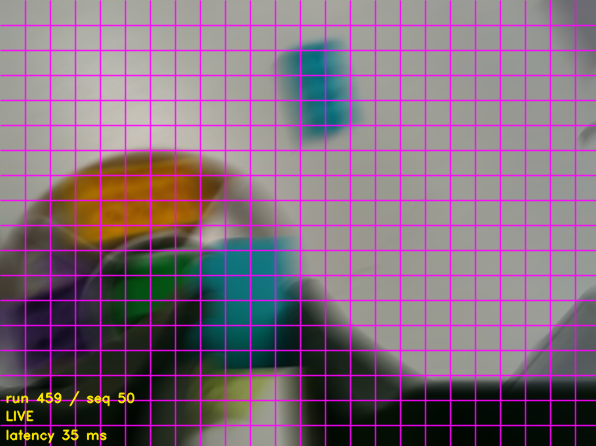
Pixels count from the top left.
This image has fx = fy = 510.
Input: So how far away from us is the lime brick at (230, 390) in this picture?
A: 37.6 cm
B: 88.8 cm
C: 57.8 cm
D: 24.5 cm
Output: D
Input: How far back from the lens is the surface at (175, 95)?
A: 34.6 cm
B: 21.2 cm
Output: A
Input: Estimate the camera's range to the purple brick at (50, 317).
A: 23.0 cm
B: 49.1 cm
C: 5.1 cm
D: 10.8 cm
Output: A
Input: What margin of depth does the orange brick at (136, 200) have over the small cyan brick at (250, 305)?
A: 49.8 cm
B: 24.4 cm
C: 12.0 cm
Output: C
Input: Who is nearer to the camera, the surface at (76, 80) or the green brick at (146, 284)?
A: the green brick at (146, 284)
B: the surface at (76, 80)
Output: A
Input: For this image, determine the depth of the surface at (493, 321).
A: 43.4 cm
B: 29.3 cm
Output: A
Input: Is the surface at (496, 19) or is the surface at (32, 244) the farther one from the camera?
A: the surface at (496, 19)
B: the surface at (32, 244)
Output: A
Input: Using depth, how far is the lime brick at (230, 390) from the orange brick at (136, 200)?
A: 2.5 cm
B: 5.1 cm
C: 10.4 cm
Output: C
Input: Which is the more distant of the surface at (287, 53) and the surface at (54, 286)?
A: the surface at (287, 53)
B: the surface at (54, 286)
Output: A
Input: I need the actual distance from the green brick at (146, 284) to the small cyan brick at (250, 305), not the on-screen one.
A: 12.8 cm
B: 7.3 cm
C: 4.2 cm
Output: A
